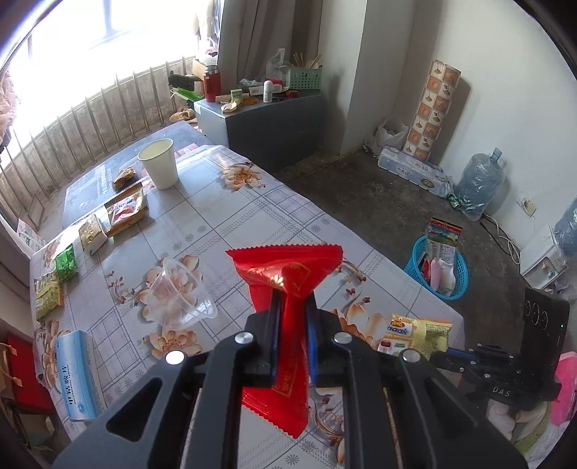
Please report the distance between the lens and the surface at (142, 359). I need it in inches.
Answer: about 8.4 in
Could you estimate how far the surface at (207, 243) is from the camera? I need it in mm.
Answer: about 320 mm
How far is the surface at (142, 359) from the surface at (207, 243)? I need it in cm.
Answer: about 19.6 cm
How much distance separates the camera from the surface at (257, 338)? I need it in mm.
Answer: about 77 mm
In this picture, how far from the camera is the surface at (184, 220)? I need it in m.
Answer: about 0.346 m
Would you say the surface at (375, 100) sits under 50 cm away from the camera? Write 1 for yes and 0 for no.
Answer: 0
